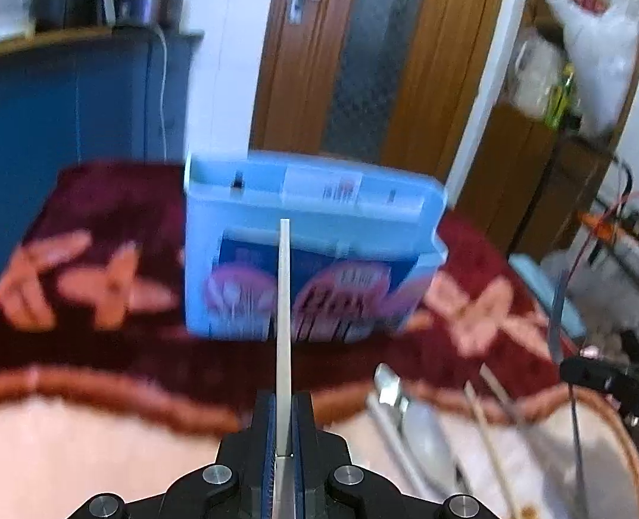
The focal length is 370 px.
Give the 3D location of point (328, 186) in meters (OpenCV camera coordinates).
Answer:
(0.007, -0.054, 0.272)

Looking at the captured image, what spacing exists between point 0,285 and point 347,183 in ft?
1.012

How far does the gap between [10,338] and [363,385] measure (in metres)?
0.264

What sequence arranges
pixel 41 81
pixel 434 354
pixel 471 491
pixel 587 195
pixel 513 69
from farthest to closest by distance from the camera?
pixel 513 69
pixel 587 195
pixel 41 81
pixel 434 354
pixel 471 491

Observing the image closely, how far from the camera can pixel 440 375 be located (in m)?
0.266

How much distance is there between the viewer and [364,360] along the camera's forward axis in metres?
0.260

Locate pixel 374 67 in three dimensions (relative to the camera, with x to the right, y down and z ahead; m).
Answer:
(0.231, -0.768, 1.313)

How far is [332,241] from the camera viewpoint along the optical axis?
22.4cm

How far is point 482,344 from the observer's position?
308 millimetres

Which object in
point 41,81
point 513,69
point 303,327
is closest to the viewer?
point 303,327

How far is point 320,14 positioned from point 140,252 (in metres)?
1.303

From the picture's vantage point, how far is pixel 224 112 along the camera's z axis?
1.449 metres

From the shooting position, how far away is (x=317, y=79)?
4.407 feet

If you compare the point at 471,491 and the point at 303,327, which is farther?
the point at 303,327

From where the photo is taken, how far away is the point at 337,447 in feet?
0.286

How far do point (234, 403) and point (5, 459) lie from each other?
151 millimetres

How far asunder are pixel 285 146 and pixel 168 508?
154.0 centimetres

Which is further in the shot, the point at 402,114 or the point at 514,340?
the point at 402,114

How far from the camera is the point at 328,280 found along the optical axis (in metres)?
0.225

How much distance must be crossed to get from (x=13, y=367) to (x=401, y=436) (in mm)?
264

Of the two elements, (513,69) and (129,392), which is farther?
(513,69)

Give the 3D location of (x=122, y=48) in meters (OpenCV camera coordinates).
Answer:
(-0.513, -0.602, 0.783)

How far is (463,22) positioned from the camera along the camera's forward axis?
3.825 ft
